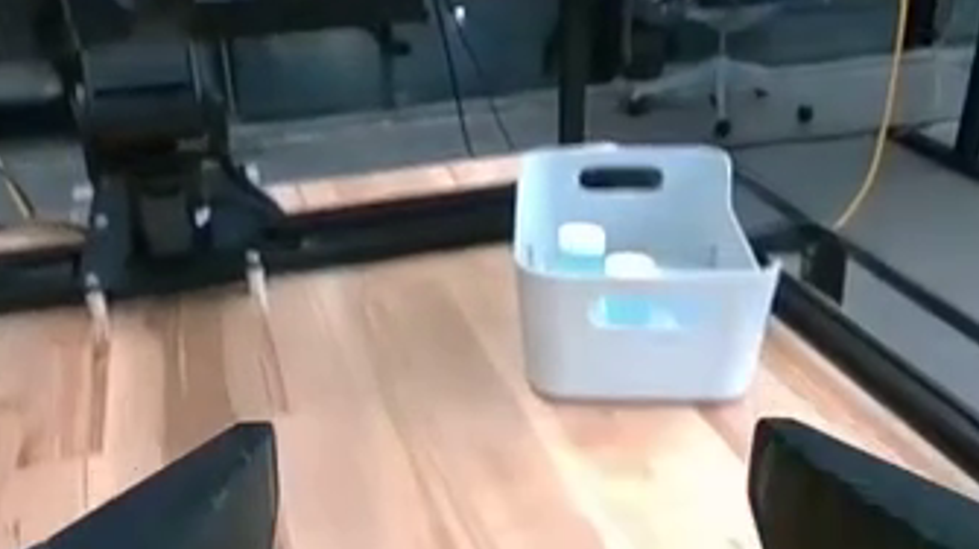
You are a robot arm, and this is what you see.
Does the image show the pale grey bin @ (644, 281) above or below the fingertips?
above
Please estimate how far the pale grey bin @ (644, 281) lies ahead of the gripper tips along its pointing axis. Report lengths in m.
0.36 meters
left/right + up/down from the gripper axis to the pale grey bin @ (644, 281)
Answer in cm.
9 centimeters right and 11 centimeters down
